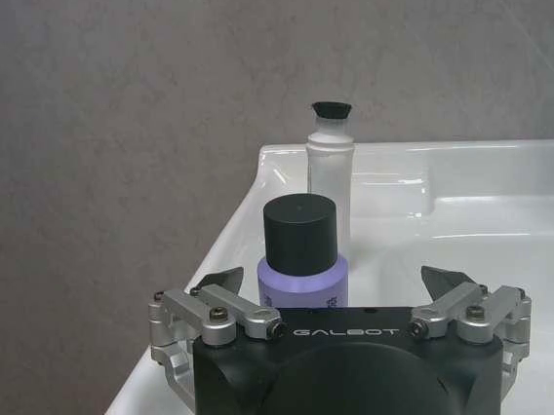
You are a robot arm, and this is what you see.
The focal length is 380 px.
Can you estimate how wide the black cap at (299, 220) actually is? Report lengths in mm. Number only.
32
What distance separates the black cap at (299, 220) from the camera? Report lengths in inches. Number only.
6.5
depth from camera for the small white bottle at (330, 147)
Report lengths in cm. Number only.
29.8
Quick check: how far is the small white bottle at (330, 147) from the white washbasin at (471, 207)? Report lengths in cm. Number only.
22.7
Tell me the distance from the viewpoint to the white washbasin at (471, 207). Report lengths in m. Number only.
0.439
